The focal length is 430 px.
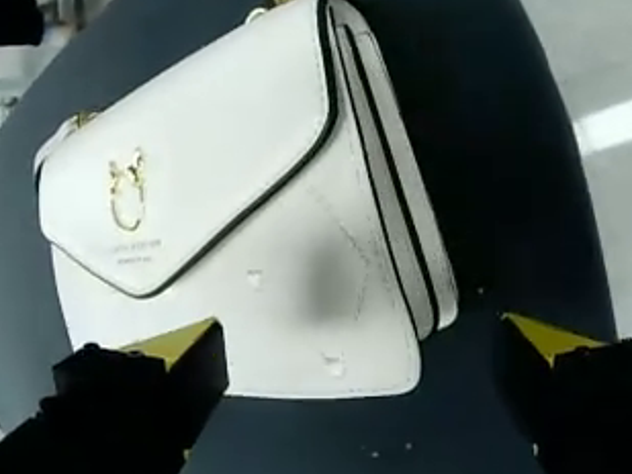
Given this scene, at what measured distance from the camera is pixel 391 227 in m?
0.117

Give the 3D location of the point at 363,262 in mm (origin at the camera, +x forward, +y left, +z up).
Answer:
(119, -13, -7)

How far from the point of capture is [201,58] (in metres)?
0.136

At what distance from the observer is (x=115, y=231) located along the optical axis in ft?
0.539

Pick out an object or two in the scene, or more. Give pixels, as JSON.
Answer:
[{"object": "gold ring clasp", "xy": [119, 201]}]

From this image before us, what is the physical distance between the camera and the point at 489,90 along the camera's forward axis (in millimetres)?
145

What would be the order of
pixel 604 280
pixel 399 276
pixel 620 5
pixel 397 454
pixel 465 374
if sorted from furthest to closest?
pixel 620 5 → pixel 397 454 → pixel 465 374 → pixel 604 280 → pixel 399 276

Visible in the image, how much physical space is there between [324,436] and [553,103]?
19.9cm

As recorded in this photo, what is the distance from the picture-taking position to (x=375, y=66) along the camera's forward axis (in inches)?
5.08

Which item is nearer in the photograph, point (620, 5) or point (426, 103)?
point (426, 103)

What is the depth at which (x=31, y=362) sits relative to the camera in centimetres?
45.8

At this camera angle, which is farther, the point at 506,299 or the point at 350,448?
the point at 350,448

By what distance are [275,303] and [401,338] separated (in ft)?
0.136

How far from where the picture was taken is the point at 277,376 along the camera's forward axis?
0.473 feet

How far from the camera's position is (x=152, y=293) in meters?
0.158

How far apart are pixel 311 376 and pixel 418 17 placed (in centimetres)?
13.9

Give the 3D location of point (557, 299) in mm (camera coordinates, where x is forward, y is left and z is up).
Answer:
(149, -92, -28)
